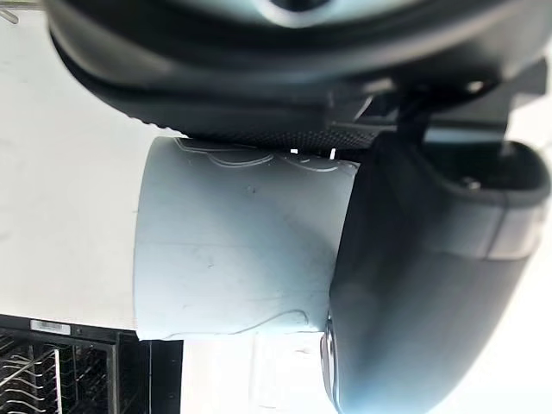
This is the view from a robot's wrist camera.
**Question:** What's the z-distance of the spot at pixel [201, 195] from the camera (centimeters)? Number only.
**Answer:** 6.8

**Question:** What's the spatial distance between the spot at pixel [313, 214] and the spot at pixel [279, 147] (centimeters)? Number only.
**Answer:** 2.2

**Question:** I want to know how far the spot at pixel [279, 147] is from the camera. Use centimeters. Number only.
**Answer:** 7.6

